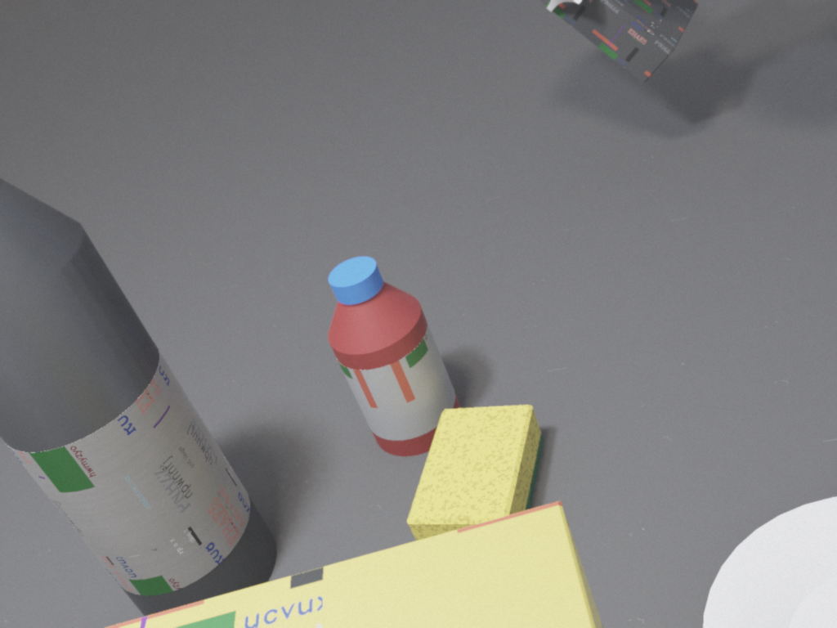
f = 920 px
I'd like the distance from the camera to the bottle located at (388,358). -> 544mm
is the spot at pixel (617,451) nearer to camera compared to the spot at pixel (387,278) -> yes
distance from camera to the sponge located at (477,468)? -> 518mm
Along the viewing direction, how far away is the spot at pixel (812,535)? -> 440mm
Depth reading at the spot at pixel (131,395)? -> 450mm
